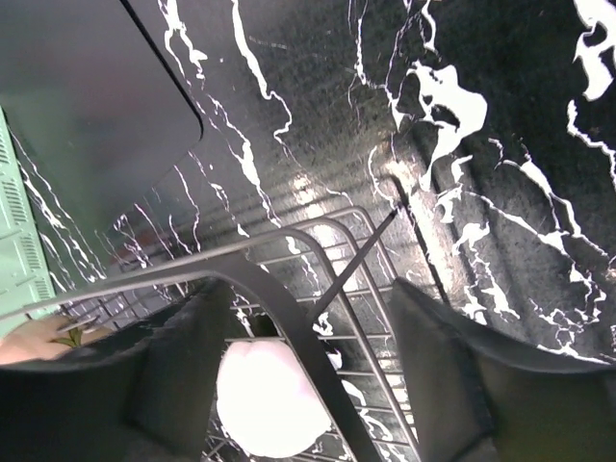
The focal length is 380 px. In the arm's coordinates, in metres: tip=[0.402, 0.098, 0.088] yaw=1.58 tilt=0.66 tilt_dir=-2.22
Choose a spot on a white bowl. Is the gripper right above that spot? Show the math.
White bowl: pixel (265, 399)
Where the gripper would land: (380, 214)
Error right in the image ≈ -0.054 m
Error up in the image ≈ -0.134 m
Image right, in the arm's axes = (cos(yaw), sin(yaw)) = (cos(1.58), sin(1.58)) = (-0.009, 1.000)
Image up, in the arm's axes = (-sin(yaw), cos(yaw)) = (-1.000, -0.009)
Move = error right · image right + error up · image up = -0.054 · (-0.009, 1.000) + (-0.134) · (-1.000, -0.009) = (0.134, -0.053) m
New position = tip + move = (0.402, 0.098) + (0.134, -0.053) = (0.536, 0.045) m
Distance to move = √(0.134² + (-0.053)²) = 0.144 m
Lined up (within 0.02 m)? 0.144 ≥ 0.02, so no
